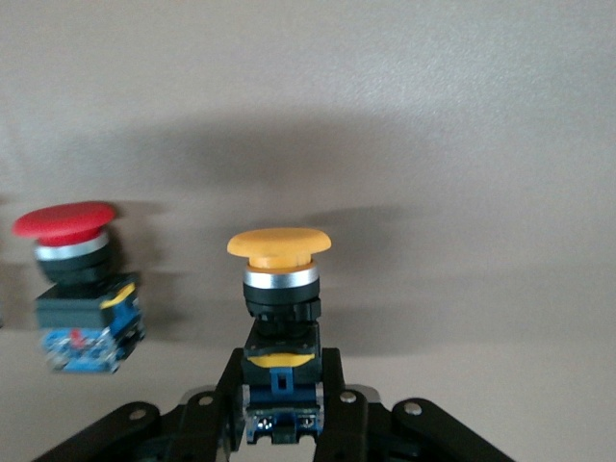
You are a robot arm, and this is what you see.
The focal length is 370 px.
Depth reading at the red-capped button located at column 67, row 223, in centimetres? Return JSON. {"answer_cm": 15.8}
Give me the depth of the surface at column 543, row 405. I need it in centimetres. Return JSON. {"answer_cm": 19.5}
how far is it the red-capped button located at column 67, row 223 to the yellow cap located at column 278, row 245
I need it in centimetres. Return JSON. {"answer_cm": 9.5}
How far away from the viewer does the yellow cap located at column 278, row 245 sit, in centimetres? Return JSON. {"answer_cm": 13.7}
